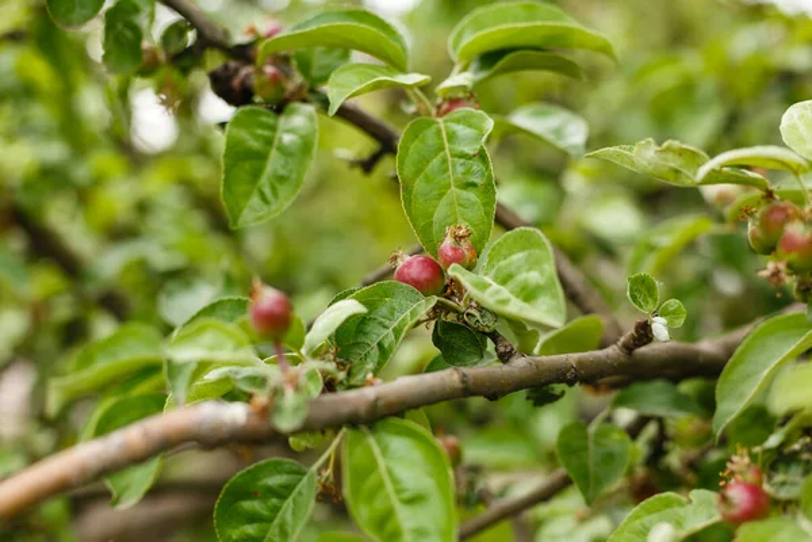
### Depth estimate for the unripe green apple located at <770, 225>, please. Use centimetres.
34.7 cm.

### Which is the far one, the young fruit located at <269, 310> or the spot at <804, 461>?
The spot at <804, 461>.

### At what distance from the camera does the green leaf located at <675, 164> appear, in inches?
13.9 in.

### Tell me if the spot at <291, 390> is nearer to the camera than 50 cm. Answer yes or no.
Yes.

